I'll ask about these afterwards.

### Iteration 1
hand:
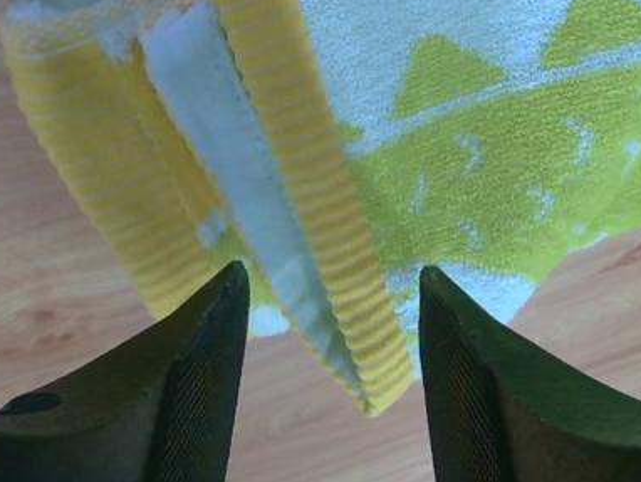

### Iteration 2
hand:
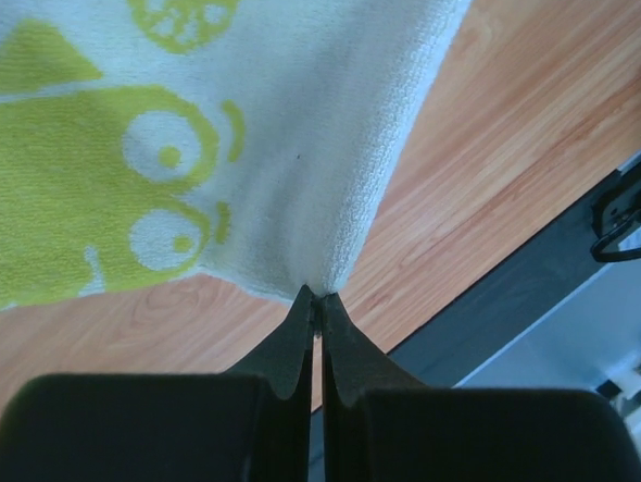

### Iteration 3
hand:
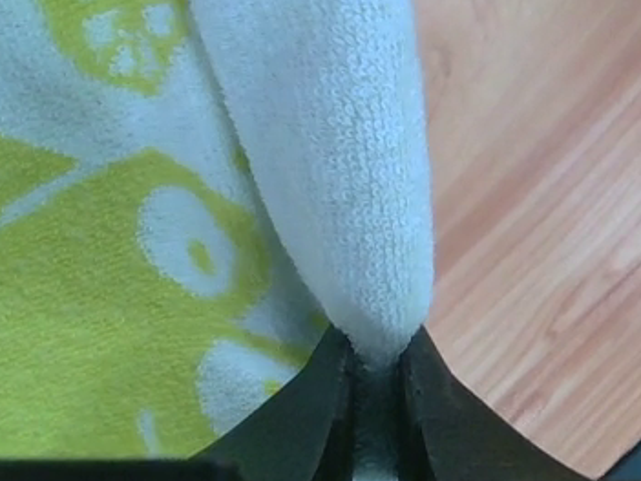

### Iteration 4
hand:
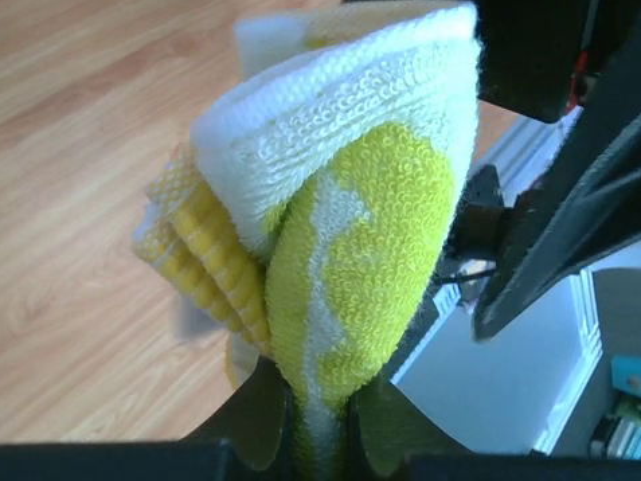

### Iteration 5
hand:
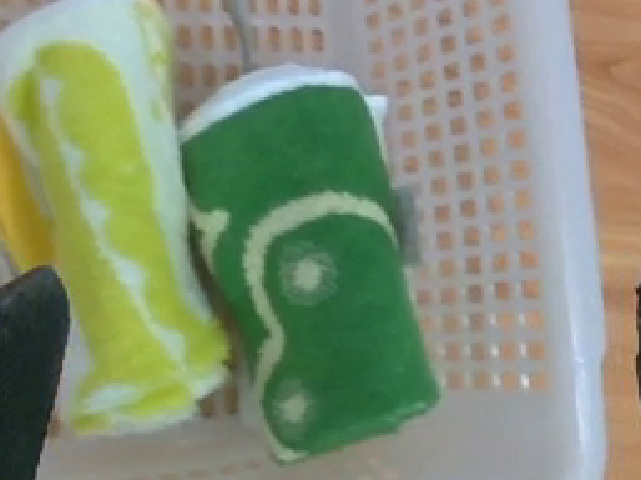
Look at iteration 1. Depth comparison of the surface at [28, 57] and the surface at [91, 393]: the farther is the surface at [28, 57].
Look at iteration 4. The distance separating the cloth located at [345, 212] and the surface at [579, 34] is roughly 4.1 inches.
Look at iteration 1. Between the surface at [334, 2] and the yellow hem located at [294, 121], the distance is 0.9 inches.
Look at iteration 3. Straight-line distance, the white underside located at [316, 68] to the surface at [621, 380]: 6.8 inches.
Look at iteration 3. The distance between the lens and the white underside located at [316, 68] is 4.5 inches.
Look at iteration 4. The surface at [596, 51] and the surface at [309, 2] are 13.2 inches apart.
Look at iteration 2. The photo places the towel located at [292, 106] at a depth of 5.7 inches.
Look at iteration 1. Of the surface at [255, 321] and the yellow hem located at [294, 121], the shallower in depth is the yellow hem located at [294, 121].
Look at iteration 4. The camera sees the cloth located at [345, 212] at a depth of 3.1 inches.
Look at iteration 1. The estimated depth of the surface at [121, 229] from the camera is 5.5 inches.
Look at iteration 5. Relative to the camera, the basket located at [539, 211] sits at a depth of 12.8 inches.
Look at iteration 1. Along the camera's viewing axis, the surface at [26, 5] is 4.3 inches out.
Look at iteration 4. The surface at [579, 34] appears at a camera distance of 5.6 inches.
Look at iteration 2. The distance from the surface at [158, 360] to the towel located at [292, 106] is 5.6 inches.
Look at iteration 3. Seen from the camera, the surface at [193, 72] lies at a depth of 5.2 inches.
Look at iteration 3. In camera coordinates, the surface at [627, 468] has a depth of 10.0 inches.
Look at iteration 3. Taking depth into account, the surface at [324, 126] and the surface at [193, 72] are 1.3 inches apart.
